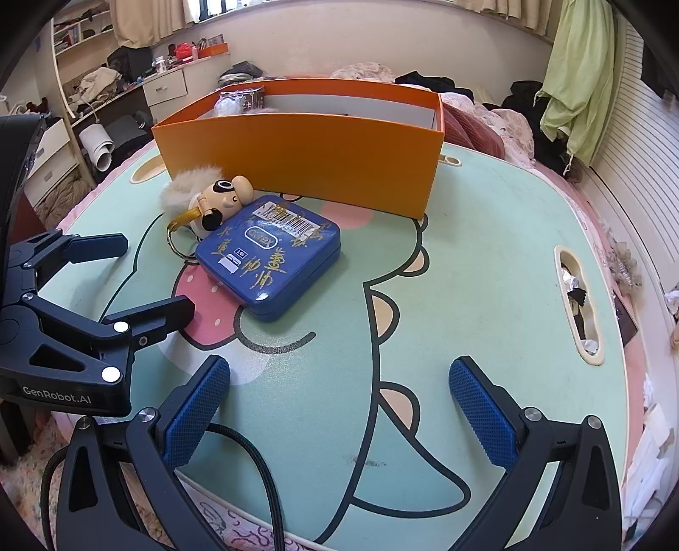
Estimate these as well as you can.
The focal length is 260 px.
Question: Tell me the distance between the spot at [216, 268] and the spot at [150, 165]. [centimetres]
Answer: It comes to 29.2cm.

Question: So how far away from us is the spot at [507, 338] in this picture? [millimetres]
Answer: The spot at [507, 338] sits about 121mm away.

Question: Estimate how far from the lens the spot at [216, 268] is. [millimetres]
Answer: Approximately 122mm.

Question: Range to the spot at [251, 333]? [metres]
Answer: Looks like 0.124m.

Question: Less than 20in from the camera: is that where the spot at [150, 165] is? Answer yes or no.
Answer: yes

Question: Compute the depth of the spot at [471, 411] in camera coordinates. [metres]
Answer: About 0.084m.

